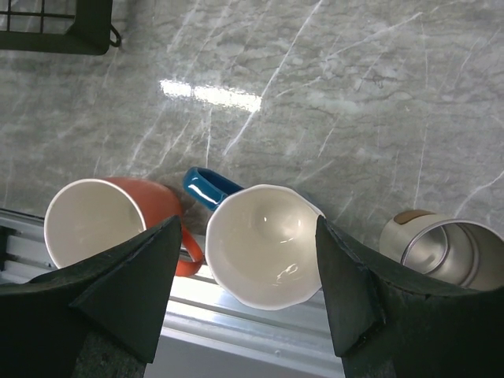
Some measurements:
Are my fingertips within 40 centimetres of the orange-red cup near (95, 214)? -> Yep.
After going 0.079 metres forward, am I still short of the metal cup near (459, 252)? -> Nope.
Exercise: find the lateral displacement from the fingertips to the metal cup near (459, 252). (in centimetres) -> Just about 18.4 centimetres right.
